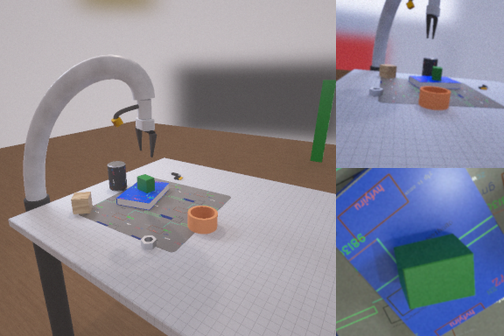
1. please estimate depth for pixel <434, 169>
In millimeters, please. A rough figure will do.
282
2. i need the depth for the block at <435, 271>
In millimeters, please. A rough figure will do.
258
3. Estimate how far from the lens the book at <416, 212> is. In millimeters, please. A rough figure will do.
292
4. Any idea how far the block at <435, 271> is from the book at <416, 212>? In millimeters, please. A rough figure will do.
65
5. If I'm looking through this camera, how far away is pixel <417, 245>? In millimeters, please. A rough figure will do.
293
